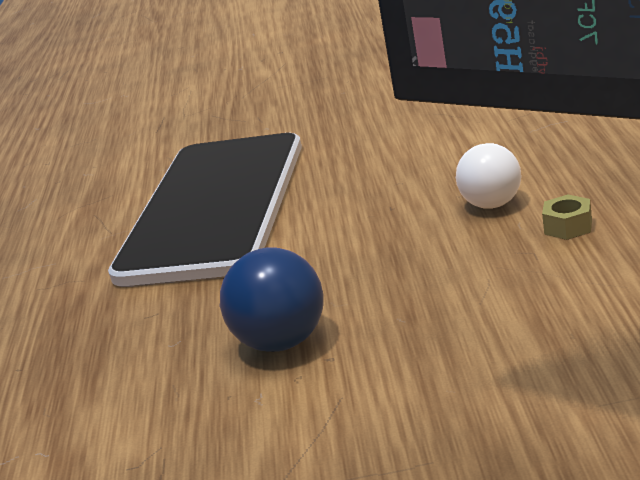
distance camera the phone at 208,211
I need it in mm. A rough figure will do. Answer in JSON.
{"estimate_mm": 542}
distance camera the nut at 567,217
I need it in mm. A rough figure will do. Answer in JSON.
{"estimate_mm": 465}
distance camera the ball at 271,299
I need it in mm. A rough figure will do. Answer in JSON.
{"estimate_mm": 411}
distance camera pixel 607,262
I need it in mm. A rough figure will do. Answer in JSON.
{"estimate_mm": 447}
